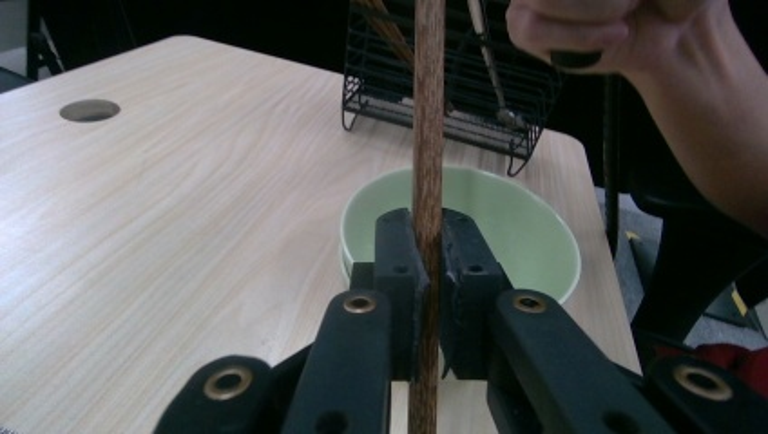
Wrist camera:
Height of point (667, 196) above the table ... 25 millimeters
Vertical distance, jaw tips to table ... 138 millimeters
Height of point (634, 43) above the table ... 177 millimeters
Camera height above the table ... 214 millimeters
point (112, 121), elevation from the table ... 0 millimeters
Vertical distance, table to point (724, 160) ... 114 millimeters
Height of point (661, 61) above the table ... 170 millimeters
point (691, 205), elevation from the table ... 28 millimeters
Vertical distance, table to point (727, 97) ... 155 millimeters
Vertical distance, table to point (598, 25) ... 184 millimeters
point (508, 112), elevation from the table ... 52 millimeters
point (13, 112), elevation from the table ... 0 millimeters
